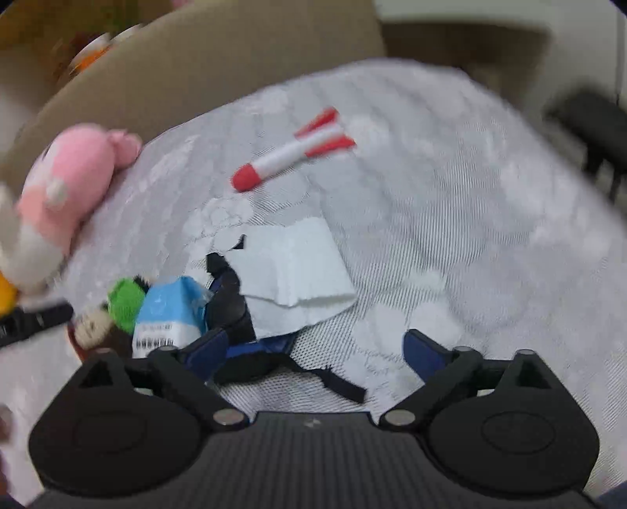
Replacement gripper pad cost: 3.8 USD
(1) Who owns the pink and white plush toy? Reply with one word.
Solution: Unknown
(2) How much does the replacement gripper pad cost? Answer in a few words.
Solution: 3.8 USD
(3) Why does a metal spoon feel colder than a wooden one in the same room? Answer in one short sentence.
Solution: Metal conducts heat away from your hand faster than wood does.
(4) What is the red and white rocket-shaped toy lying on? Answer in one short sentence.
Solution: It is lying on a light grey, patterned bed surface.
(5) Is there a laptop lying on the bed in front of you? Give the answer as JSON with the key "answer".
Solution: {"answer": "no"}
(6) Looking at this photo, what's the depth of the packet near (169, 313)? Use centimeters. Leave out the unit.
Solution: 22.2
